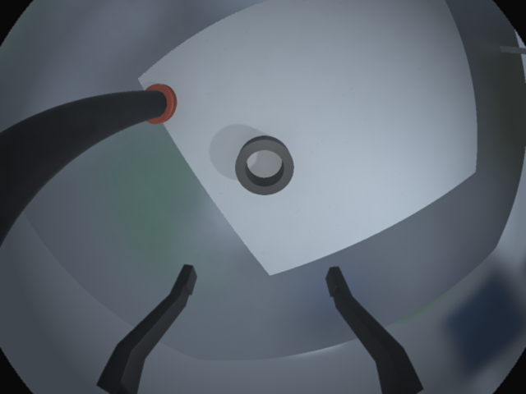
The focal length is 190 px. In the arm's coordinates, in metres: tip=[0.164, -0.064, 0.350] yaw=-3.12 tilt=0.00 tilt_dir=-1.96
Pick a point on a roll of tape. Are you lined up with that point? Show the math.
Roll of tape: at (264, 182)
Going straight down, the gripper lands at: (262, 147)
Gap right in the image: about 0.004 m
Gap up in the image: about -0.069 m
Image right, in the arm's axes = (cos(yaw), sin(yaw)) = (cos(-3.12), sin(-3.12)) = (-1.000, -0.022)
Image up, in the arm's axes = (-sin(yaw), cos(yaw)) = (0.022, -1.000)
Move = gap right * image right + gap up * image up = 0.004 * (-1.000, -0.022) + (-0.069) * (0.022, -1.000) = (-0.006, 0.069) m
Goal = tip + move = (0.164, -0.064) + (-0.006, 0.069) = (0.158, 0.005) m
Distance to move = sqrt((-0.006)^2 + 0.069^2) = 0.069 m
Lined up (within 0.02 m)? 0.069 >= 0.02, so no
